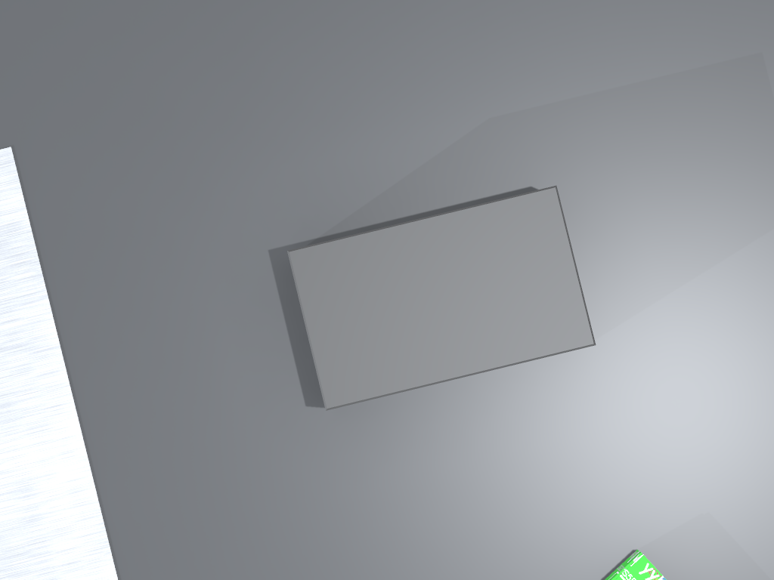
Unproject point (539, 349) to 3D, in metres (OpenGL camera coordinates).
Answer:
(0.065, -0.025, -0.866)

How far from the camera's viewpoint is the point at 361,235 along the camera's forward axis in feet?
2.847

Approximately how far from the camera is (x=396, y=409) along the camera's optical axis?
35.81 inches

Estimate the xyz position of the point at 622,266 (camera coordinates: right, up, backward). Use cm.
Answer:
(10.6, 1.0, -91.2)

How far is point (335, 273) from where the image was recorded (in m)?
0.867

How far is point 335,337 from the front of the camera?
2.842 ft

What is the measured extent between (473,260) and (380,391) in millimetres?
69

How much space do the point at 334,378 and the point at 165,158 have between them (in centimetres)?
13.3

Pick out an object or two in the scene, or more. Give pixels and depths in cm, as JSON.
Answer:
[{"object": "box", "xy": [441, 297], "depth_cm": 86.7}]

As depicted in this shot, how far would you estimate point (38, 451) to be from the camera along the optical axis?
2.980ft

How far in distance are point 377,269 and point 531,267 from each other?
66 mm

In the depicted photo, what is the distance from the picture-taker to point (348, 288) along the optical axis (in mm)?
867

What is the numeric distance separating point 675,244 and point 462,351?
0.117 meters

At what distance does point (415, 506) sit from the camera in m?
0.908

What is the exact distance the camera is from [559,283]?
86.7cm
